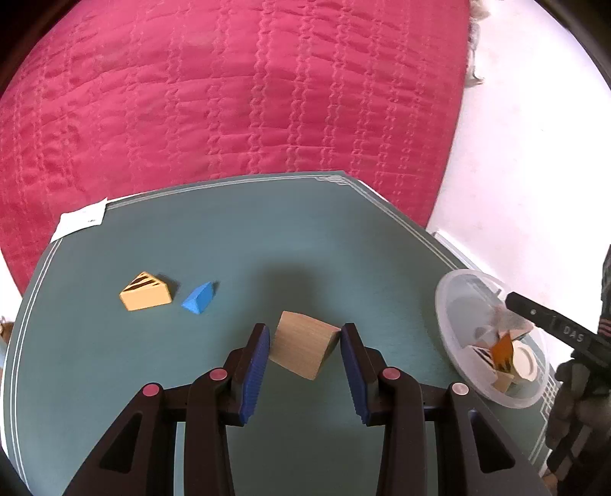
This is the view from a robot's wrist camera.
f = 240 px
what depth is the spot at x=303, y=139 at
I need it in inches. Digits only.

21.6

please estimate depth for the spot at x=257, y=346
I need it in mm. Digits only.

104

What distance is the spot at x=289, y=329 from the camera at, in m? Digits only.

0.122

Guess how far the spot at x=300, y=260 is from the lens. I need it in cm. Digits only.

32.7

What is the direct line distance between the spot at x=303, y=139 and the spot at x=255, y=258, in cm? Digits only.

40.0

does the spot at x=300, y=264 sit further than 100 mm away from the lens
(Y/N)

Y.

